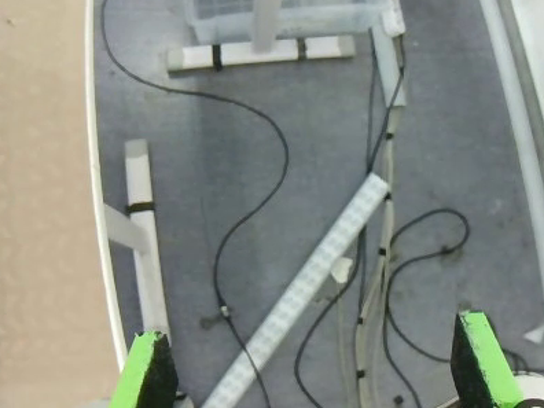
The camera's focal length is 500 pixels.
In the comparison between the spot at (68, 183) and the spot at (374, 46), the closer to the camera is the spot at (68, 183).
The camera is separated from the spot at (521, 331) by 1.21 m.
Between the spot at (374, 46) and the spot at (243, 72), the distance is 0.37 m.
The real-world distance between the spot at (451, 180) and the spot at (68, 183) is approximately 1.12 m.
The z-distance from the camera to the spot at (246, 300) is 1.20 m.
In this image, the depth of the spot at (254, 223) is roughly 1.23 m.
The camera sees the spot at (451, 180) at a depth of 1.27 m.
